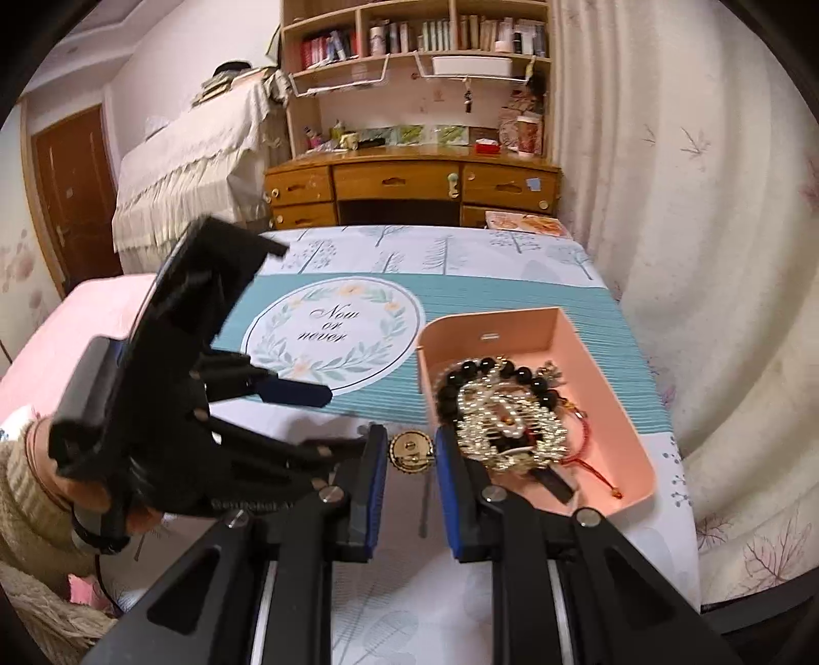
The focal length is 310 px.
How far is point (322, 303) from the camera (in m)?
0.359
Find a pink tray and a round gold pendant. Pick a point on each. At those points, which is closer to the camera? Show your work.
Pink tray: pixel (530, 338), depth: about 26.2 cm
Round gold pendant: pixel (410, 448), depth: about 12.6 cm
Compare the depths: 12.6 < 26.2
Answer: round gold pendant
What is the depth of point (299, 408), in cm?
24.3
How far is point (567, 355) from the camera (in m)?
0.237
